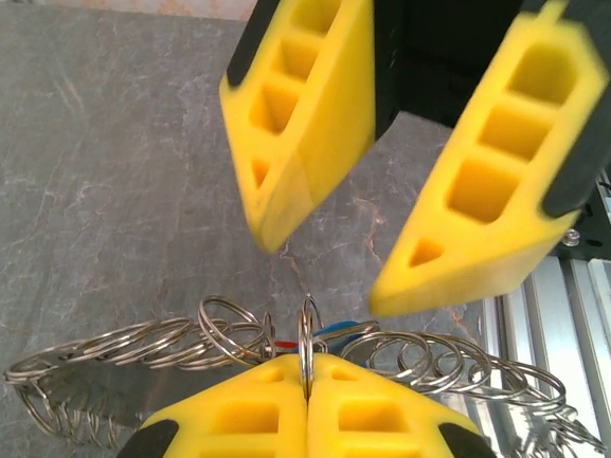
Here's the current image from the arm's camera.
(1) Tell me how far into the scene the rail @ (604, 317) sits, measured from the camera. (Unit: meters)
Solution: That's 0.279 m.
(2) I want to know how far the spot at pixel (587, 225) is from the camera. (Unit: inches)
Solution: 12.6 in, roughly.
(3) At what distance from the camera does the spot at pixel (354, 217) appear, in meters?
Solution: Maybe 0.339 m.
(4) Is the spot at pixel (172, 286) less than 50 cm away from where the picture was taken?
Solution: Yes.
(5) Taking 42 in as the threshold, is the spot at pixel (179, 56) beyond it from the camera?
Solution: No.
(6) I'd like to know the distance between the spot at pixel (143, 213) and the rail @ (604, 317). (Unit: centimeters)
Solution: Somewhere around 34.9 cm.
